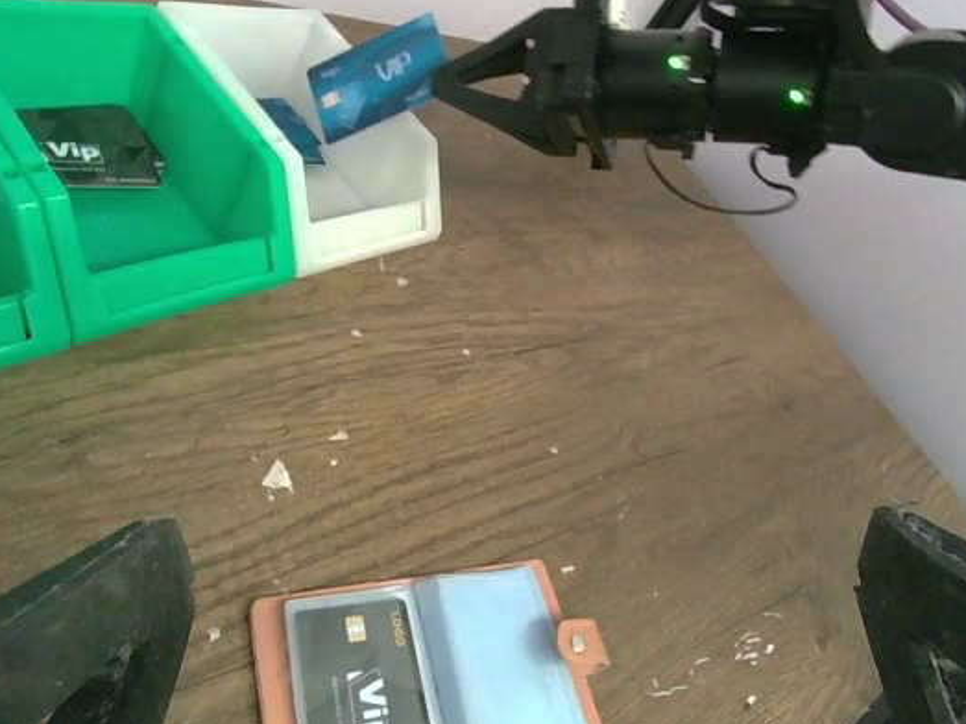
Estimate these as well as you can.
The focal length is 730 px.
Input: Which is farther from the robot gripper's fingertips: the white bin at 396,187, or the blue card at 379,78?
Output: white bin
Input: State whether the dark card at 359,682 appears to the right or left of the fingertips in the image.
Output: left
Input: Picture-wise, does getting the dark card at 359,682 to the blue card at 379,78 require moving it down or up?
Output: up
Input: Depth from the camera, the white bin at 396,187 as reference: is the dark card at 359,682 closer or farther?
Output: closer
